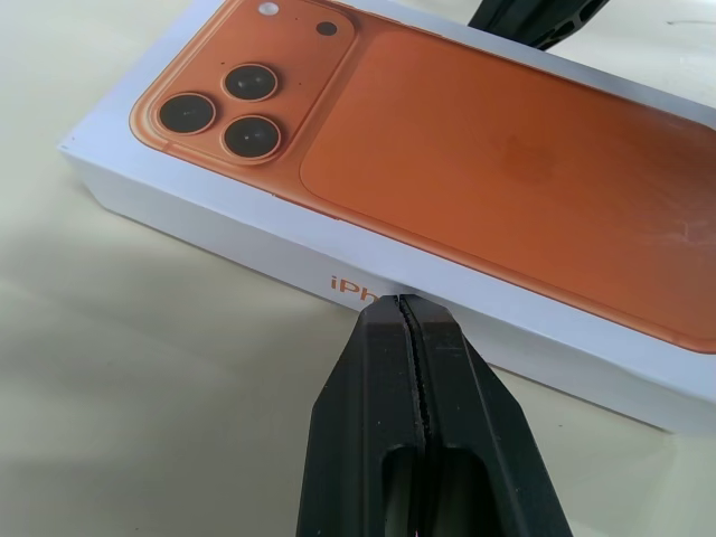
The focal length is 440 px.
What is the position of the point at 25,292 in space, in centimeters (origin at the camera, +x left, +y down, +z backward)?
(8.6, 0.6, -11.2)

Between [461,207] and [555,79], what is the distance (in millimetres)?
57

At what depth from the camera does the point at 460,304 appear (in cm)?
9.0

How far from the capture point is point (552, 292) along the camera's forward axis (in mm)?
92

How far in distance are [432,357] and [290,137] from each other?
65mm

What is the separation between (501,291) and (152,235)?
3.71 inches

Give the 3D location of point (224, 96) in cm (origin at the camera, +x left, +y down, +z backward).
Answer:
(3.3, -4.3, -11.0)

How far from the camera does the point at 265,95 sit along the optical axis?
0.111 metres

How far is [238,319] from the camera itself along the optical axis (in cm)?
11.6

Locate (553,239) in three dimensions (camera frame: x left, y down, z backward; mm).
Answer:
(-44, -7, -98)

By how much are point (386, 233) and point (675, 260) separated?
0.218 ft

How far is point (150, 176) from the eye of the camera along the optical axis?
9.9cm

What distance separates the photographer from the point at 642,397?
0.313 feet

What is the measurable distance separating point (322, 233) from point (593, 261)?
2.34 inches

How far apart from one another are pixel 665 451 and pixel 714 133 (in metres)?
0.087

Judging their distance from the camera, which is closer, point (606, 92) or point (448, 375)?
point (448, 375)

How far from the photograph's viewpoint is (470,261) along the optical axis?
0.094m

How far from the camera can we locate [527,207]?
101 millimetres

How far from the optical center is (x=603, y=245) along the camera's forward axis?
0.099 meters

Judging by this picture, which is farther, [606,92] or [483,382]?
[606,92]
